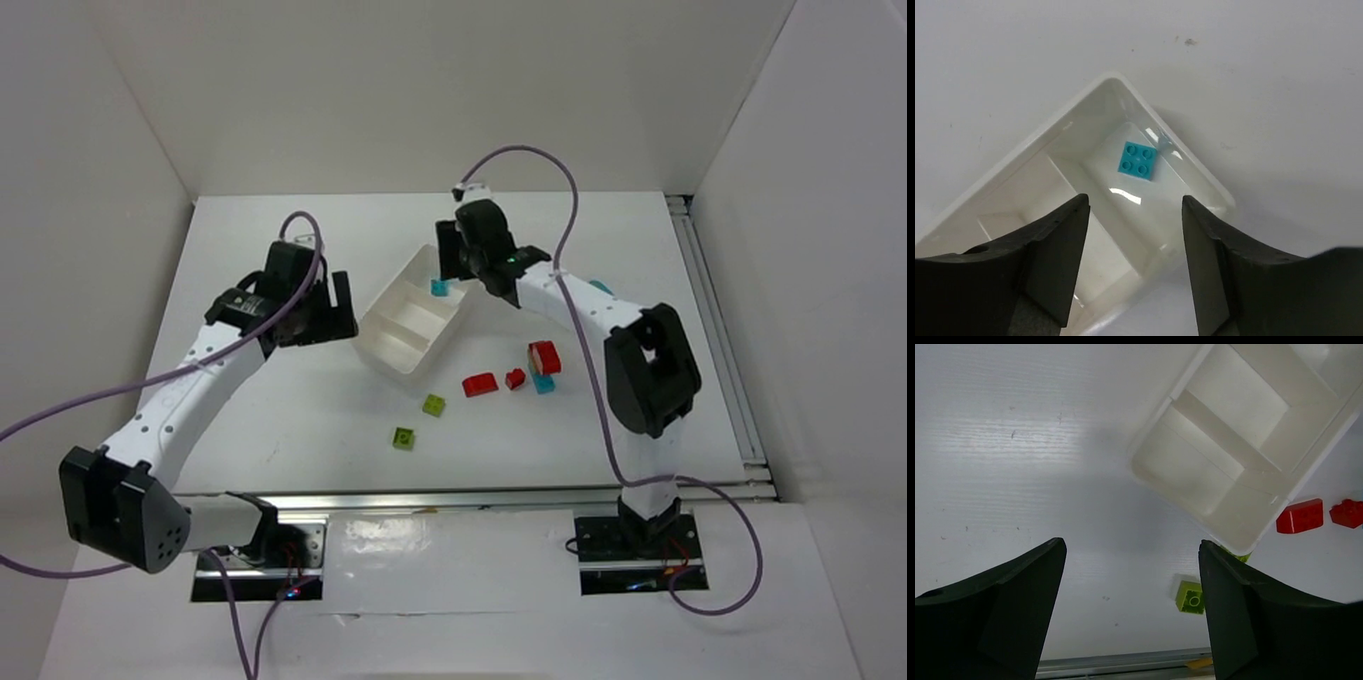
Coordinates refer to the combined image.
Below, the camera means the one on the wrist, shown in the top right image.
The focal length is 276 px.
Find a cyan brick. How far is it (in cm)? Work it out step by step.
Location: (1138, 159)
Edges: (1121, 155), (1155, 164)
Size in the image = sqrt((1155 - 1121)^2 + (164 - 155)^2) = 35 px
Real size: about 3.4 cm
Depth = focal length * real size / size in the image = 276 * 3.4 / 35 = 26.8 cm
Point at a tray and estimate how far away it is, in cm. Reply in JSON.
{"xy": [1191, 159], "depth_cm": 19.0}
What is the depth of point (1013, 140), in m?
0.31
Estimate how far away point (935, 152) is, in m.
0.32
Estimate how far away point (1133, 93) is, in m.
0.20
